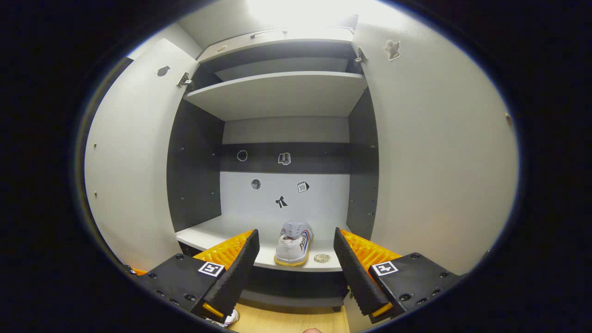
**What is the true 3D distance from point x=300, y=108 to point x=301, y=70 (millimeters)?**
About 171 millimetres.

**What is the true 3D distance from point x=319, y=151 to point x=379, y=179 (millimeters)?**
About 306 millimetres.

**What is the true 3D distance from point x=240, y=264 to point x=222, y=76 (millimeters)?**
About 626 millimetres.

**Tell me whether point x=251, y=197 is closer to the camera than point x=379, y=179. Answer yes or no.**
no

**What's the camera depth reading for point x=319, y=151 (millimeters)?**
That's 510 millimetres.

